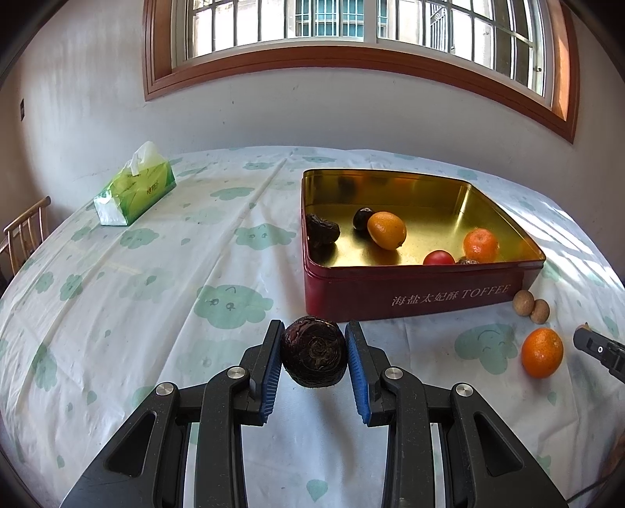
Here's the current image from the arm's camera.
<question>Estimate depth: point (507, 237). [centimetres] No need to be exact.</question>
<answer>Looks like 21 cm.</answer>
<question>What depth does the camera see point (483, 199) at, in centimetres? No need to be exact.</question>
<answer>25 cm.</answer>
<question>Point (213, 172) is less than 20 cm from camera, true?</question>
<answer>no</answer>
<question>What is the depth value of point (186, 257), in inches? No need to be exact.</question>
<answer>About 9 in.</answer>
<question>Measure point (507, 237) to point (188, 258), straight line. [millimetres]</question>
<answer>Around 354 mm, point to point.</answer>
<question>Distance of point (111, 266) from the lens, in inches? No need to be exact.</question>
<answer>I'd say 8 in.</answer>
